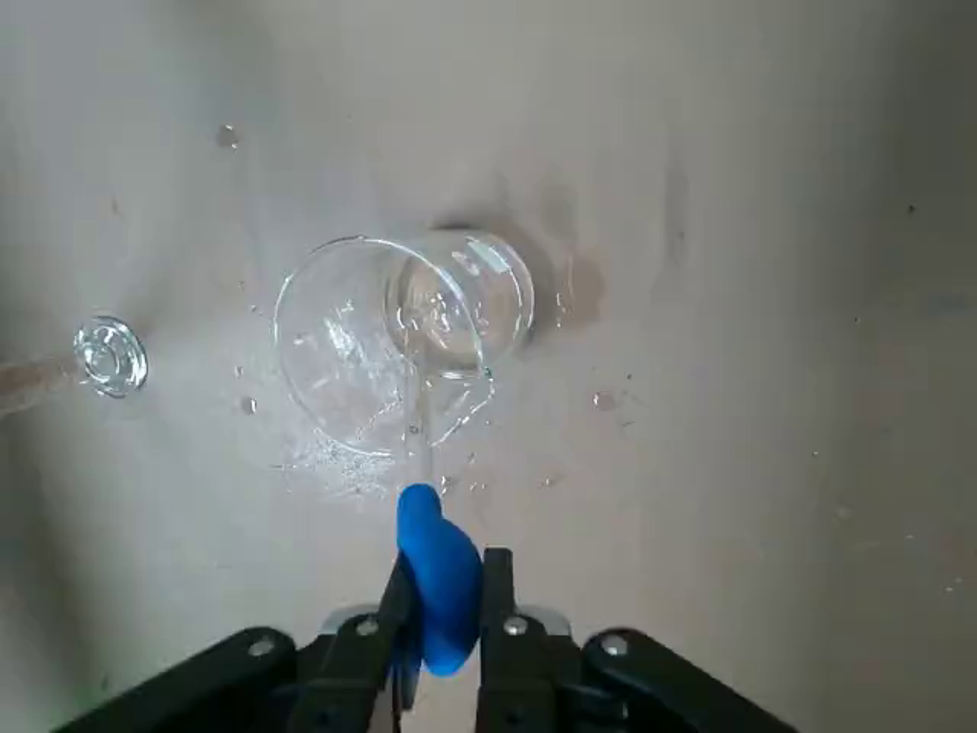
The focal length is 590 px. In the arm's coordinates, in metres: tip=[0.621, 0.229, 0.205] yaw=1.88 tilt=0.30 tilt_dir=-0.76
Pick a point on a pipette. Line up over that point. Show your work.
Pipette: pixel (440, 587)
Going straight down, the gripper lands at: (566, 376)
Error right in the image ≈ 0.004 m
Error up in the image ≈ 0.013 m (as if seen from straight overhead; perspective puts the point's pixel below the landing spot)
Image right, in the arm's axes = (cos(yaw), sin(yaw)) = (cos(1.88), sin(1.88)) = (-0.304, 0.953)
Image up, in the arm's axes = (-sin(yaw), cos(yaw)) = (-0.953, -0.304)
Move = error right × image right + error up × image up = 0.004 × (-0.304, 0.953) + 0.013 × (-0.953, -0.304) = (-0.014, 0.000) m
Goal = tip + move = (0.621, 0.229) + (-0.014, 0.000) = (0.607, 0.229) m
Distance to move = √((-0.014)² + 0.000²) = 0.014 m
Lined up before the move (within 0.02 m)? 0.014 < 0.02, so yes
